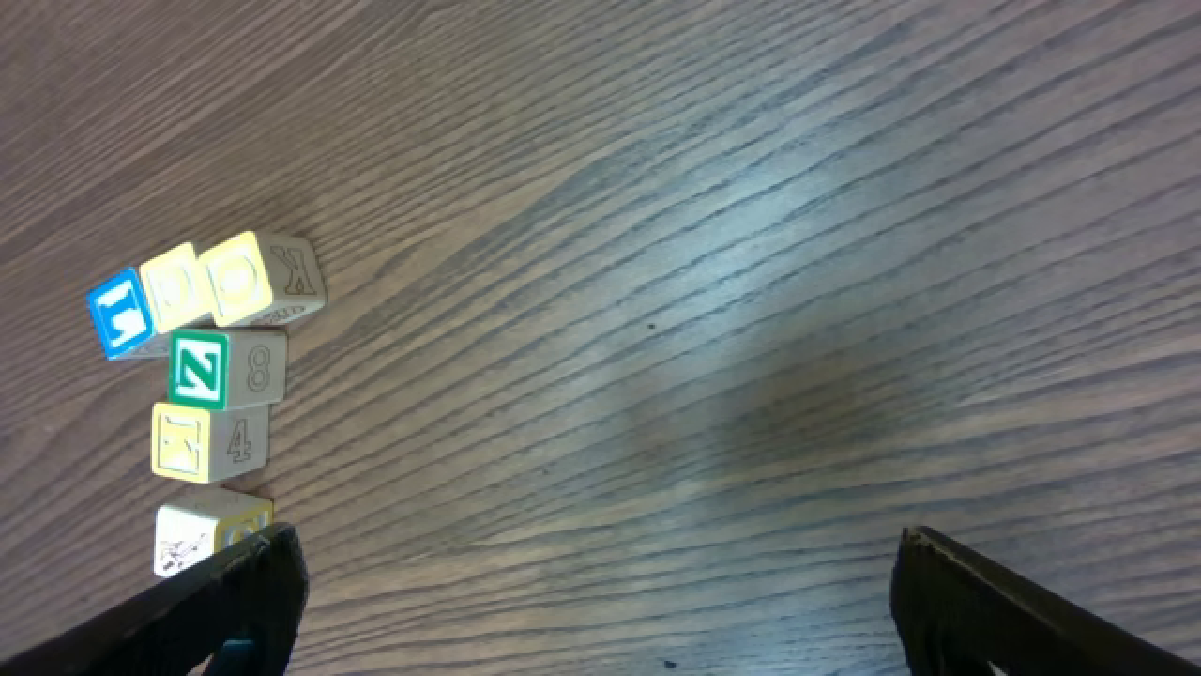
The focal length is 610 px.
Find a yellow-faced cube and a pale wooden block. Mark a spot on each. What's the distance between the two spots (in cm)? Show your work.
Yellow-faced cube: pixel (214, 517), depth ≈ 24.1 cm
Pale wooden block: pixel (207, 442), depth ≈ 23.8 cm
Difference across the image ≈ 3.1 cm
Depth difference = 24.1 − 23.8 = 0.3 cm
Distance = √(difference across the image² + depth difference²) = √(3.1² + 0.3²) = 3.1 cm
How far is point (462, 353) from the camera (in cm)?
23.9
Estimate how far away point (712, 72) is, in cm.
20.9
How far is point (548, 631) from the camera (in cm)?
23.2
